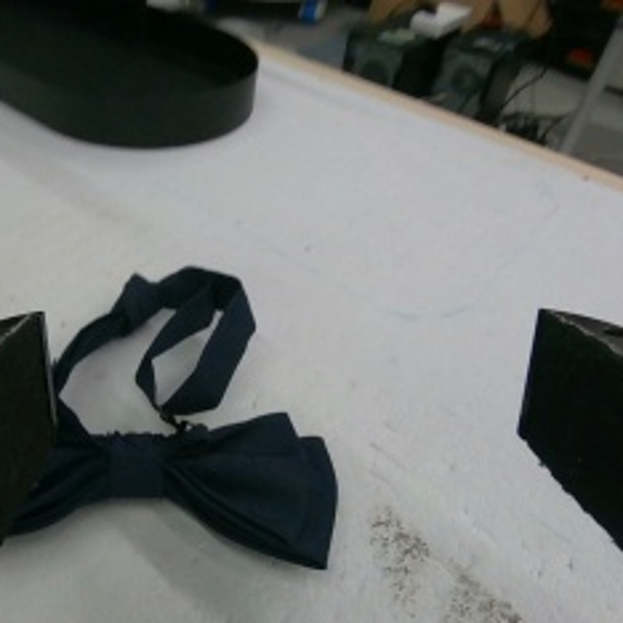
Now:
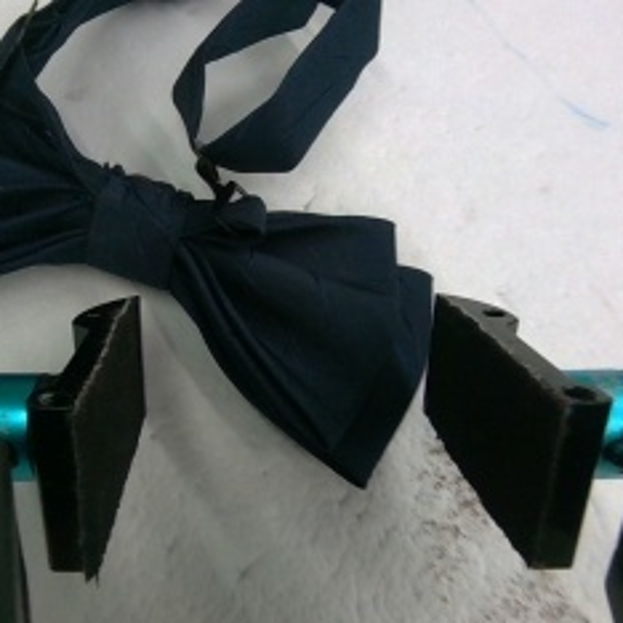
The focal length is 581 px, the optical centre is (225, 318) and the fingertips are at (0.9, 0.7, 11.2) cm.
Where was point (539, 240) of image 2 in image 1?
[399, 389]
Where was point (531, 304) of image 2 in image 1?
[409, 425]
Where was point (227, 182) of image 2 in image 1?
[181, 421]
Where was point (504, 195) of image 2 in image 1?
[370, 370]
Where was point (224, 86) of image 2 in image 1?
[167, 370]
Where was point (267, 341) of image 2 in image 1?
[238, 502]
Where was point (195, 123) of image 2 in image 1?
[153, 395]
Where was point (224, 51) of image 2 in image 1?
[163, 351]
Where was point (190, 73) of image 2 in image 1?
[145, 368]
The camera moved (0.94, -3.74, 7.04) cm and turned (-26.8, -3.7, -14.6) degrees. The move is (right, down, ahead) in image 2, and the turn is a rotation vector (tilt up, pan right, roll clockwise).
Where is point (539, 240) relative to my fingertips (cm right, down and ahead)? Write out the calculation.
In image 1: (399, 389)
Lens distortion: small
Corrected for the turn = (399, 389) rotated by (26.8, 3.7, 14.6) degrees = (459, 161)
Disparity in x = 459 - 539 = -80 px
Pixels from centre = 459 - 225 = 234 px
Depth = (focal length × move right - pixels from centre × move ahead) / disparity = (581 × 0.94 - 234 × 7.04) / (-80) = (546.14 - 1647.36) / (-80) = -1101.22 / (-80) = 13.8 cm
Right of the camera = (x - centre x) × depth / focal length = (539 - 225) × 13.8 / 581 = 7.5 cm
Down from the camera = (y - centre y) × depth / focal length = (240 - 318) × 13.8 / 581 = -1.9 cm
From the fingertips = (right, down, depth) - fingertips = (7.5, -1.9, 13.8) - (0.9, 0.7, 11.2) = (6.6, -2.6, 2.6) cm
Is that point where the fingertips would close? no
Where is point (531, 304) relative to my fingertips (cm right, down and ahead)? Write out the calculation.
In image 1: (409, 425)
Lens distortion: small
Corrected for the turn = (409, 425) rotated by (26.8, 3.7, 14.6) degrees = (454, 200)
Disparity in y = 200 - 304 = -104 px
Pixels from centre = 200 - 318 = -118 px
Depth = (focal length × move down - pixels from centre × move ahead) / disparity = (581 × (-3.74) - (-118) × 7.04) / (-104) = (-2172.94 - (-830.72)) / (-104) = -1342.22 / (-104) = 12.9 cm
Right of the camera = (x - centre x) × depth / focal length = (531 - 225) × 12.9 / 581 = 6.8 cm
Down from the camera = (y - centre y) × depth / focal length = (304 - 318) × 12.9 / 581 = -0.3 cm
From the fingertips = (right, down, depth) - fingertips = (6.8, -0.3, 12.9) - (0.9, 0.7, 11.2) = (5.9, -1.0, 1.7) cm
Is that point where the fingertips would close? no
